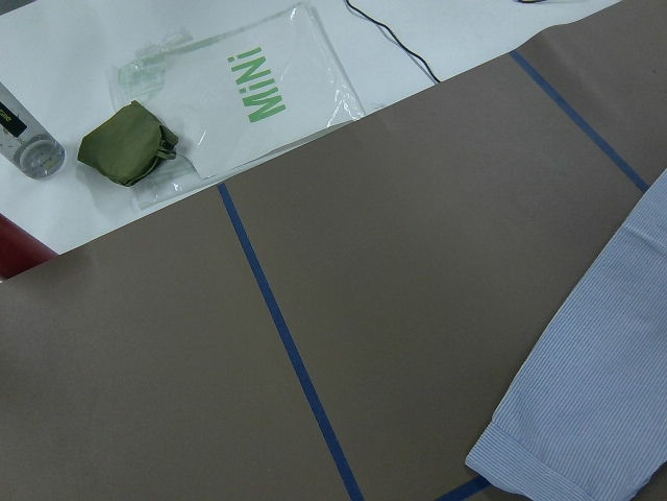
Depth to pixel (588, 357), please. [cm] Answer: Roughly 43.7 centimeters.
At what distance from the camera does pixel (277, 18) appear (cm)? Answer: Roughly 84.0 centimeters.
What is the distance between the camera and pixel (90, 295) (cm)? Answer: Roughly 52.7 centimeters.
Determine whether pixel (550, 123) is positioned farther from the camera than pixel (56, 410). True or false? Answer: True.
Camera distance of pixel (348, 284) (cm)? Answer: Roughly 49.9 centimeters.
What depth does the camera see pixel (568, 221) at (cm)? Answer: Roughly 50.1 centimeters.
If you measured straight from pixel (90, 295) to pixel (277, 18) with a ruler, what would you get (cm)? Answer: Roughly 57.6 centimeters.
